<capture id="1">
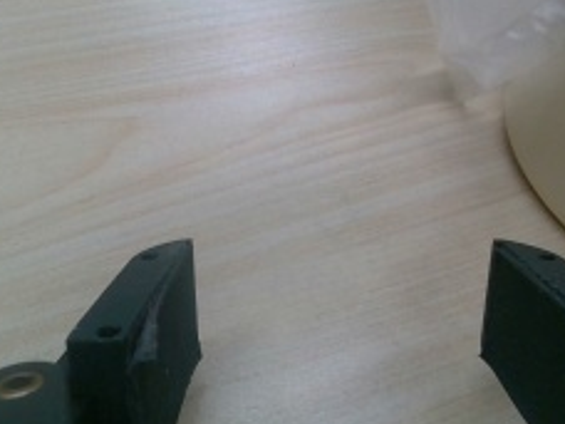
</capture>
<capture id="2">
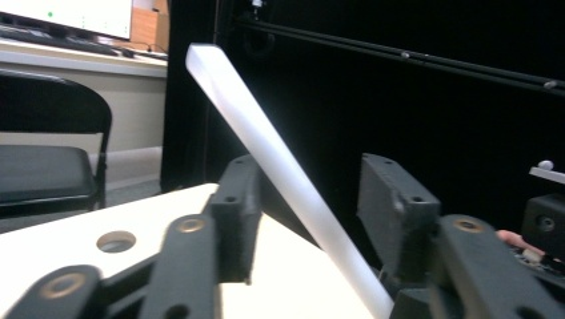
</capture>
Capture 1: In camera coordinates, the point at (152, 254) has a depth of 9.4 cm.
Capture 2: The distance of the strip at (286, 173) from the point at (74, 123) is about 91.1 cm.
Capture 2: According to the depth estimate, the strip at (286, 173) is 9.9 cm from the camera.
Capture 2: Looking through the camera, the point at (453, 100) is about 96.4 cm away.
